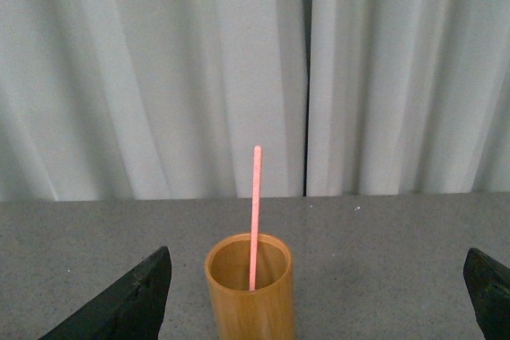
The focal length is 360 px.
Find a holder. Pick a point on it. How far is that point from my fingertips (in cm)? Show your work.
Where the fingertips would meet: pixel (309, 258), depth ≈ 10.0 cm
Holder: pixel (251, 316), depth ≈ 31.1 cm
Ahead = object depth - fingertip depth = 31.1 - 10.0 = 21.1 cm
Right of the fingertips ≈ -3.4 cm
Down from the fingertips ≈ 9.8 cm
Straight-line distance = √(ahead² + right² + down²) = √(21.1² + (-3.4)² + 9.8²) = 23.5 cm
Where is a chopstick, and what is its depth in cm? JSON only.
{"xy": [255, 208], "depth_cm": 35.8}
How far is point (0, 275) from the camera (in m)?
0.500
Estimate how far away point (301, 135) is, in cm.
62.3
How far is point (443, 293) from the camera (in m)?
0.459
